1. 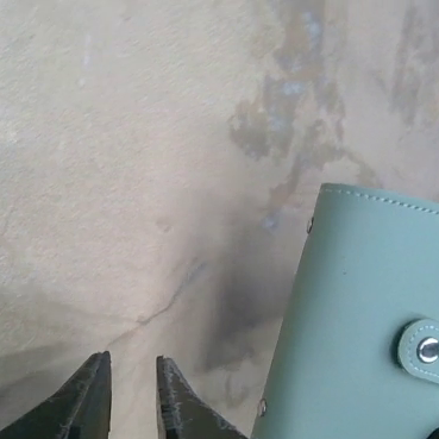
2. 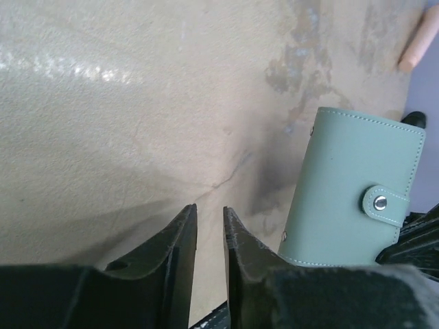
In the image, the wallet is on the right.
